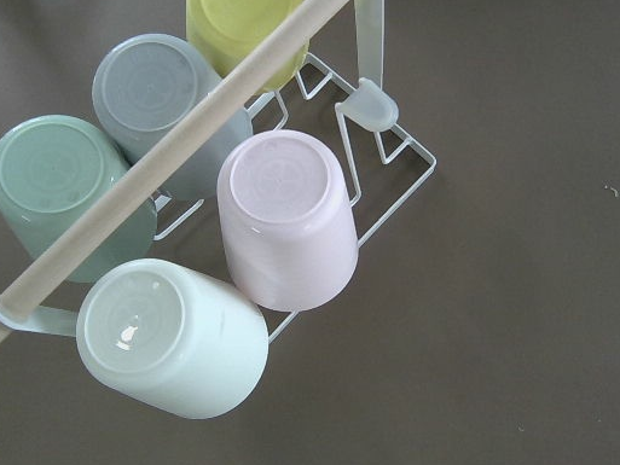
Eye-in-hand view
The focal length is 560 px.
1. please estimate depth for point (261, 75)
That's 249 mm.
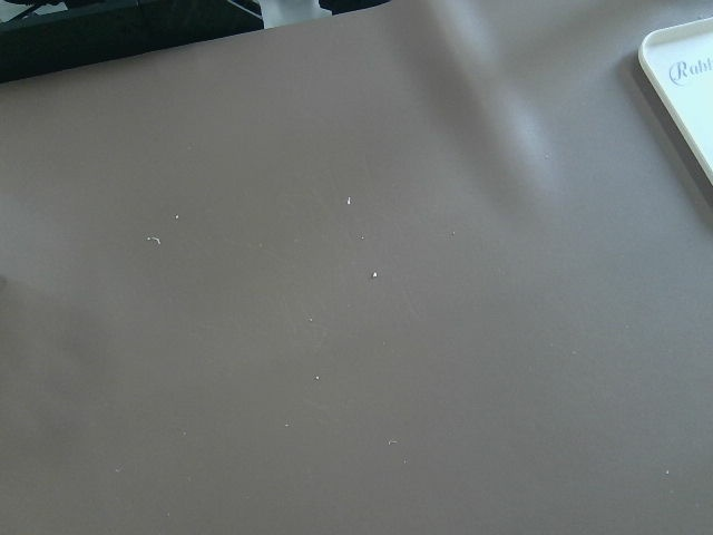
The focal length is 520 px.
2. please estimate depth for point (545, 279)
That's 444 mm.
